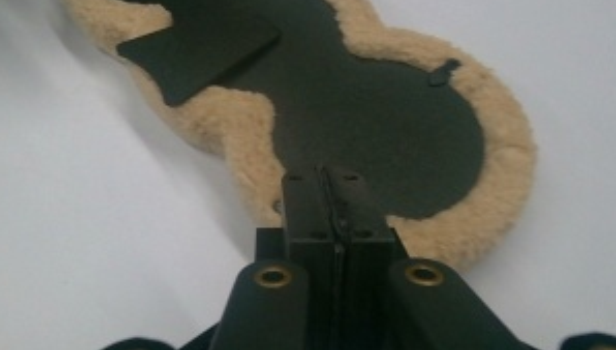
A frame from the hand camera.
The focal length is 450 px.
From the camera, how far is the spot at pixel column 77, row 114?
about 0.229 metres
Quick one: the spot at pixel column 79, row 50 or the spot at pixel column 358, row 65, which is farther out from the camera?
the spot at pixel column 79, row 50
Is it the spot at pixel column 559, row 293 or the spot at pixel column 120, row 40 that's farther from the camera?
the spot at pixel column 120, row 40
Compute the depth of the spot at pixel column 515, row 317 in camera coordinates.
about 0.182 metres
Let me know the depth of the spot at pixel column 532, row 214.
about 0.208 metres
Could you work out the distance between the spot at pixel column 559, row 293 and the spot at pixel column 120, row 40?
about 0.235 metres
